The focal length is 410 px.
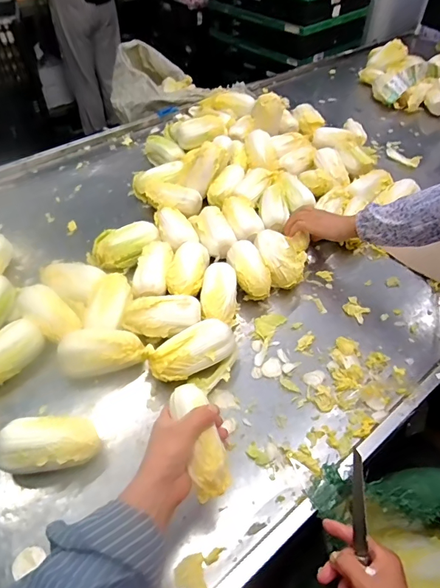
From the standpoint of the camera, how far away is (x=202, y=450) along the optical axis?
450 millimetres

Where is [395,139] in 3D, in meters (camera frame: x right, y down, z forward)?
(0.512, -0.450, 1.181)

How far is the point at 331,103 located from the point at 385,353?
3.055 ft

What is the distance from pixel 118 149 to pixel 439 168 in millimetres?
953

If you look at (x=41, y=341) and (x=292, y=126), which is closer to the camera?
(x=41, y=341)

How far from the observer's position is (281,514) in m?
0.54

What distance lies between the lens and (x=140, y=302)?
0.70m

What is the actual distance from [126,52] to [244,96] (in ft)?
1.57

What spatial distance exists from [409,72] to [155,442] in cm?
137.2

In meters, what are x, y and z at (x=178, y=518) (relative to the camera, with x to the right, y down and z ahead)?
(-0.054, 0.297, 0.536)

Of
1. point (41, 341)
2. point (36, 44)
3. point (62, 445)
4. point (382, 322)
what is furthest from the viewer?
point (36, 44)

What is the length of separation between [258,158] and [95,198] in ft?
1.38

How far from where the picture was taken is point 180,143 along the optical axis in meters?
1.07

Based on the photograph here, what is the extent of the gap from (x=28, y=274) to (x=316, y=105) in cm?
103.5

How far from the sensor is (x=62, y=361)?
648 millimetres

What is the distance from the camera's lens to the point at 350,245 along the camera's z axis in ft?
2.95

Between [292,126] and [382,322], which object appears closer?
[382,322]

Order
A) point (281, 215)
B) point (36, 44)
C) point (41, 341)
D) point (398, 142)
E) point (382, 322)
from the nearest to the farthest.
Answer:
point (41, 341), point (382, 322), point (281, 215), point (398, 142), point (36, 44)

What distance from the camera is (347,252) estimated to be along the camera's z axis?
88.7 cm

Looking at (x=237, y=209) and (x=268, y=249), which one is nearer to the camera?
(x=268, y=249)

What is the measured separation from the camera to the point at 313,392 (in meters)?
0.66

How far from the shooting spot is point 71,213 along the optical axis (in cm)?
96.1

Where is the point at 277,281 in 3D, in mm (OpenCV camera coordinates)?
(112, -24, 789)
